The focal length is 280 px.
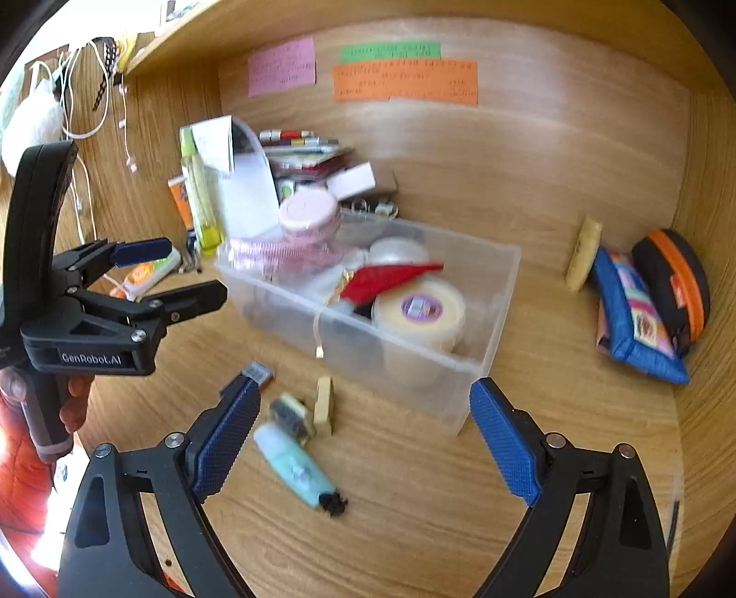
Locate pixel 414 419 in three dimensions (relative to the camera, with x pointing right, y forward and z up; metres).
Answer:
(0.039, 0.202, -0.086)

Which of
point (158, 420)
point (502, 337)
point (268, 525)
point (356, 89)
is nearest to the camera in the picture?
point (268, 525)

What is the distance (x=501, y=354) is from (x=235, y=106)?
0.596 m

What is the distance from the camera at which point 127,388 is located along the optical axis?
0.218 metres

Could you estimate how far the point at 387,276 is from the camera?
21.3cm

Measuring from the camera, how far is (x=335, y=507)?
14.2cm

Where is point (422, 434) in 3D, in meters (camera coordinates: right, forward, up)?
(0.043, 0.191, -0.094)

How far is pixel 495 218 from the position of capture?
0.357 m

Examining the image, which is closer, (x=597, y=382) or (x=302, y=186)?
(x=597, y=382)

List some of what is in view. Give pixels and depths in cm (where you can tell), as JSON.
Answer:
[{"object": "cream tape roll", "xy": [419, 312], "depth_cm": 19.5}, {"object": "blue packet", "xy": [257, 370], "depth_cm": 23.5}, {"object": "mint tube", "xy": [295, 465], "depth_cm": 16.1}, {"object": "clear plastic bin", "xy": [478, 367]}, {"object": "tan block", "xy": [324, 405], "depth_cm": 18.9}, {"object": "blue pencil case", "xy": [635, 318]}]

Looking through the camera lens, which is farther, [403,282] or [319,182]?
[319,182]

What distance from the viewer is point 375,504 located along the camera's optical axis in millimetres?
152

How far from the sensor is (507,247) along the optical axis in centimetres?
24.5

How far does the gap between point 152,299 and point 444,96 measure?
0.382 m

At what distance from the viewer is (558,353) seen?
235mm

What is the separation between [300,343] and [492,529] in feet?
0.711

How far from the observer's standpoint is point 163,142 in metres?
0.341

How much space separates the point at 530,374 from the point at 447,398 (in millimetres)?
109
